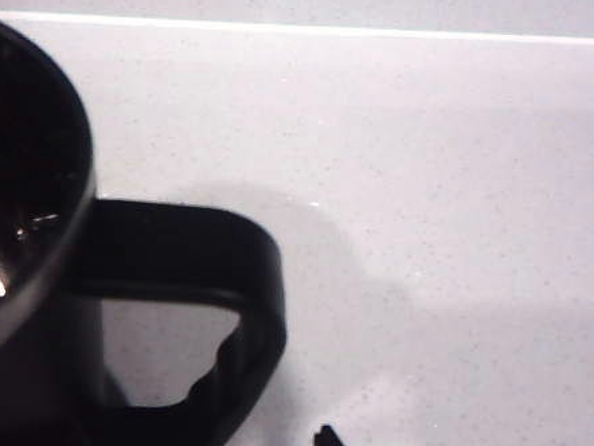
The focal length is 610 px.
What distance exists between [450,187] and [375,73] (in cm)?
8.4

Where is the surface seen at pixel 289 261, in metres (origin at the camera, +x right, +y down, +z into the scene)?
(-0.003, 0.014, 0.221)

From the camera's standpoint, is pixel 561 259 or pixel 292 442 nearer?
pixel 292 442

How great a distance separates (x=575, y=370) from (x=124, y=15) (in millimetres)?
253

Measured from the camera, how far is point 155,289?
0.295 ft

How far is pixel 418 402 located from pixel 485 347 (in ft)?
0.116

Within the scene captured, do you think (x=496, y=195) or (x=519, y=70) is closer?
(x=496, y=195)

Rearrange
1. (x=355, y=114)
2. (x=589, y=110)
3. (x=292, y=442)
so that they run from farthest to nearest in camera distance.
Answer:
(x=589, y=110) > (x=355, y=114) > (x=292, y=442)

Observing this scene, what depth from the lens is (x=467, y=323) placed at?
21.8cm

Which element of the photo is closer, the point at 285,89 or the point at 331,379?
the point at 331,379

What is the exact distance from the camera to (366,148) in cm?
27.3

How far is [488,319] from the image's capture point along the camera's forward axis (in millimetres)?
221

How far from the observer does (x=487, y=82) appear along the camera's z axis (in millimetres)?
331

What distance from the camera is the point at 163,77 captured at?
28.0cm

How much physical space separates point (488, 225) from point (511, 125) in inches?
3.04

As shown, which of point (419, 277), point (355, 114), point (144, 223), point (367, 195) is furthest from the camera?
point (355, 114)

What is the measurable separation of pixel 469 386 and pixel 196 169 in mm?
128

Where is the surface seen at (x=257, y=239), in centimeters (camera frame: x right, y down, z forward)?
(-0.7, 0.3, 10.3)

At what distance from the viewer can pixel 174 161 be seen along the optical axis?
0.244 meters

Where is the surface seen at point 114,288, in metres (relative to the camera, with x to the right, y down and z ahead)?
(-0.027, 0.010, 0.089)

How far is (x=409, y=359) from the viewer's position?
7.98 inches

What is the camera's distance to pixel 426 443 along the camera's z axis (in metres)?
0.184

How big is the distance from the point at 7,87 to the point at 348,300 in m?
0.136
